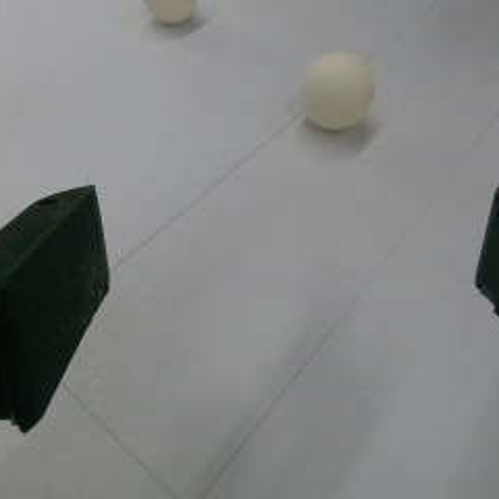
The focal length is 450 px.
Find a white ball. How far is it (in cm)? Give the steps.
Pixel: (339, 80)
Edges: (337, 53), (337, 129)
Span in the image = 129 - 53 = 76 px
True span ≈ 3.9 cm
Distance from the camera = focal length · true span / span in the image = 450 · 3.9 / 76 = 23.1 cm
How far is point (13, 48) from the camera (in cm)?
31.8
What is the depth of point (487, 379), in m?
0.162
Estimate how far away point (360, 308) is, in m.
0.181
